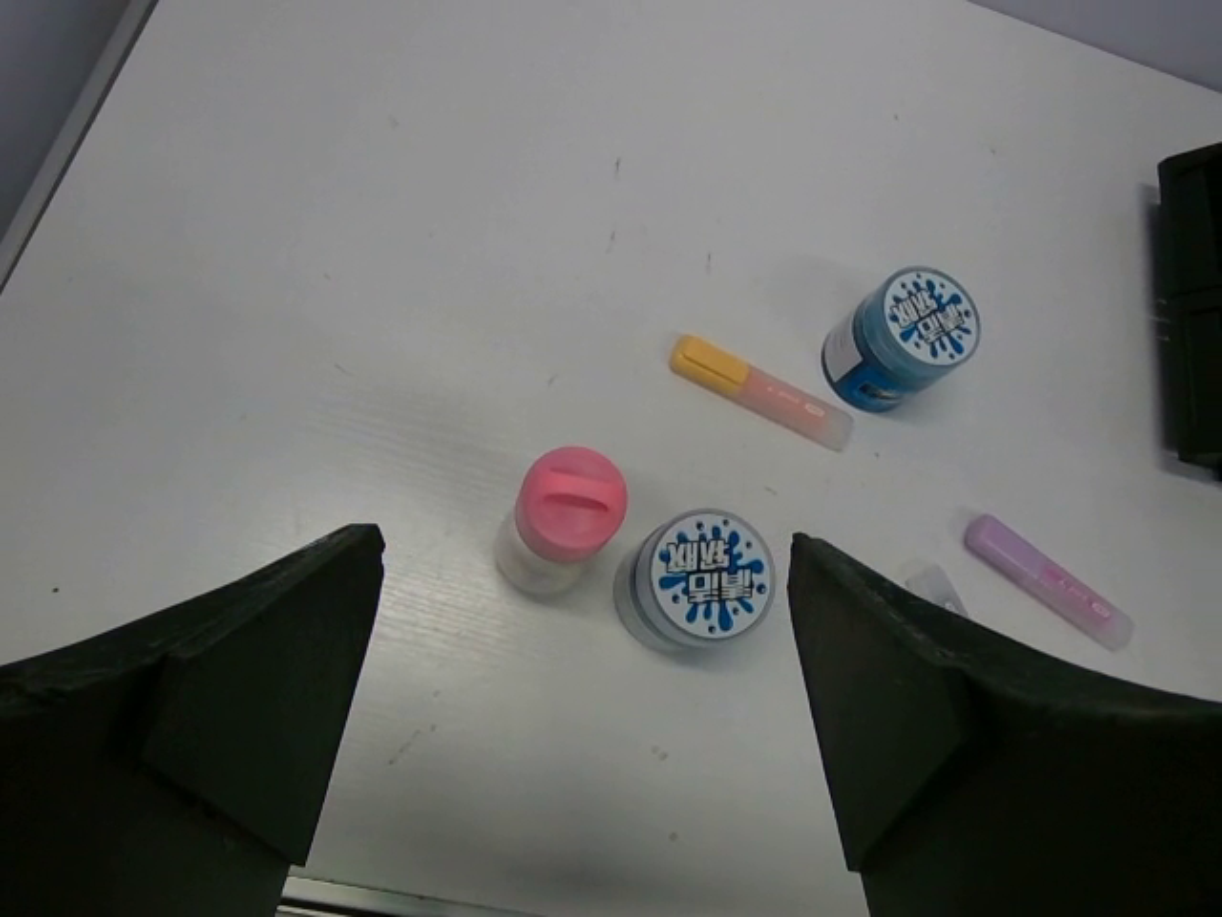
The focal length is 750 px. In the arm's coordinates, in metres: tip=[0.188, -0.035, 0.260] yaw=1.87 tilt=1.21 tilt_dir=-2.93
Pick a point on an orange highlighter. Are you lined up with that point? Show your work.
Orange highlighter: at (697, 362)
Spot straight below the gripper: (489, 648)
Gap right in the image: about 0.108 m
Gap up in the image: about 0.164 m
Image right, in the arm's axes = (cos(yaw), sin(yaw)) = (cos(1.87), sin(1.87)) = (-0.295, 0.956)
Image up, in the arm's axes = (-sin(yaw), cos(yaw)) = (-0.956, -0.295)
Move = gap right * image right + gap up * image up = 0.108 * (-0.295, 0.956) + 0.164 * (-0.956, -0.295) = (-0.189, 0.055) m
New position = tip + move = (0.188, -0.035) + (-0.189, 0.055) = (-0.001, 0.020) m
Distance to move = sqrt((-0.189)^2 + 0.055^2) = 0.197 m
Lined up (within 0.02 m)? 0.197 >= 0.02, so no
